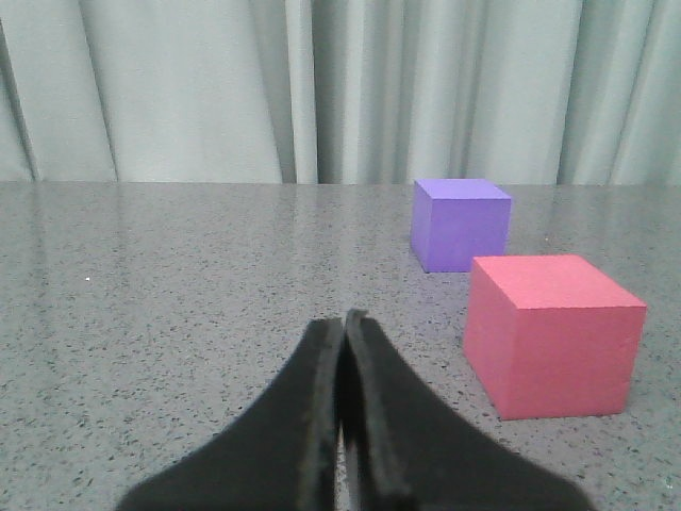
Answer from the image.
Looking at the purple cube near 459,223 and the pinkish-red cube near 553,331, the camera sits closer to the pinkish-red cube.
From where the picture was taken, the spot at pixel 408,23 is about 24.7 in away.
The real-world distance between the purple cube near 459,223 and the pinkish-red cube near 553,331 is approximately 6.6 in.
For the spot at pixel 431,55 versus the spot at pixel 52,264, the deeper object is the spot at pixel 431,55.
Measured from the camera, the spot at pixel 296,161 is 25.9 in away.
